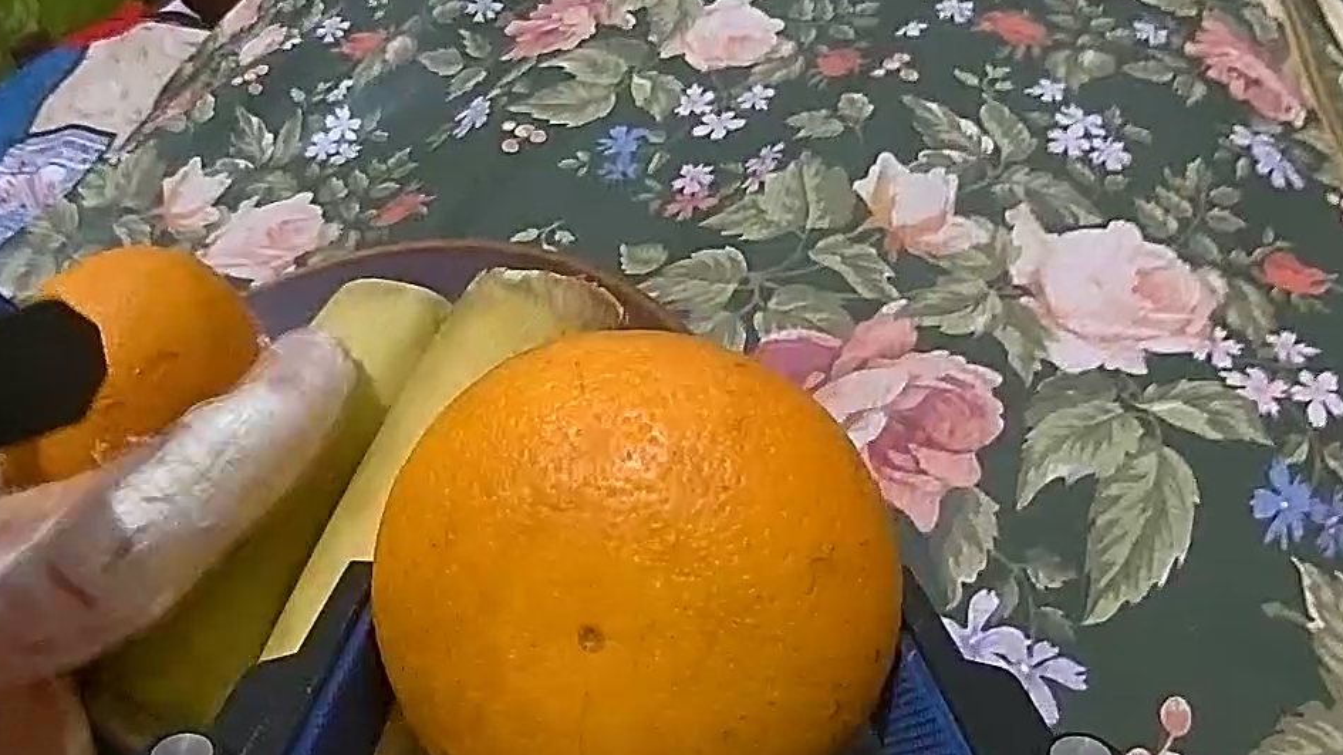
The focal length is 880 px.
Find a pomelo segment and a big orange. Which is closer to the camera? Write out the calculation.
Pomelo segment: at (149, 508), depth ≈ 11.8 cm
Big orange: at (633, 579), depth ≈ 8.7 cm
Compare the depths: 8.7 < 11.8
Closer: big orange
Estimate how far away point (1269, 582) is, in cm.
12.8
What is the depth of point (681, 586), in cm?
8.6
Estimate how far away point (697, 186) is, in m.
0.247
